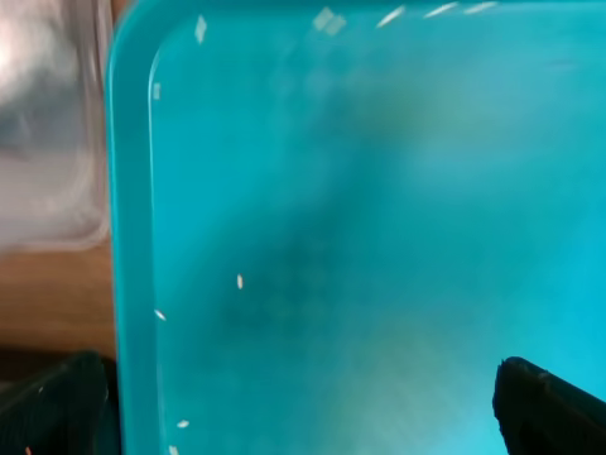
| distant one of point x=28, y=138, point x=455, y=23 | point x=28, y=138 |
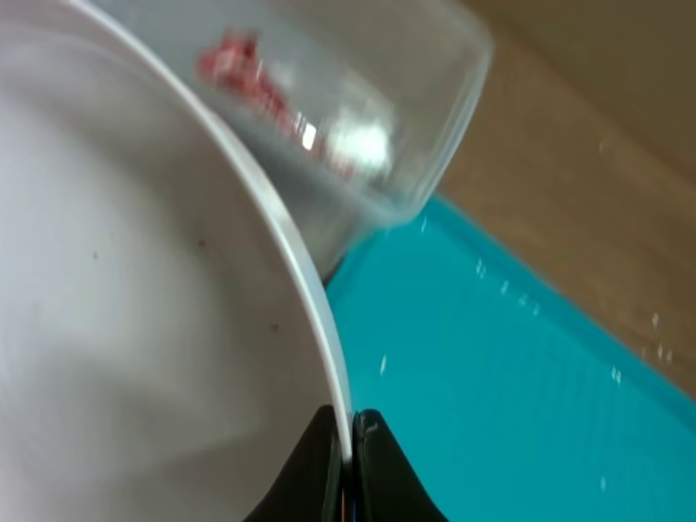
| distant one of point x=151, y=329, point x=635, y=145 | point x=635, y=145 |
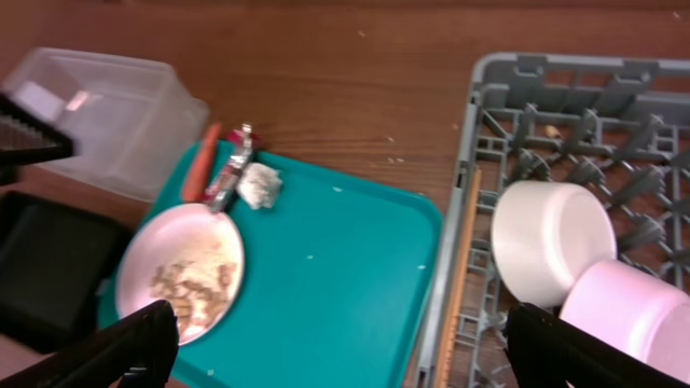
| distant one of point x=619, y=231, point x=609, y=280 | point x=619, y=231 |
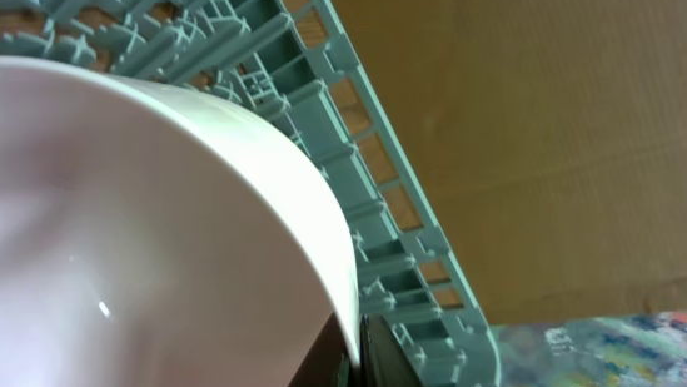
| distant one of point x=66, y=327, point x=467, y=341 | point x=467, y=341 |
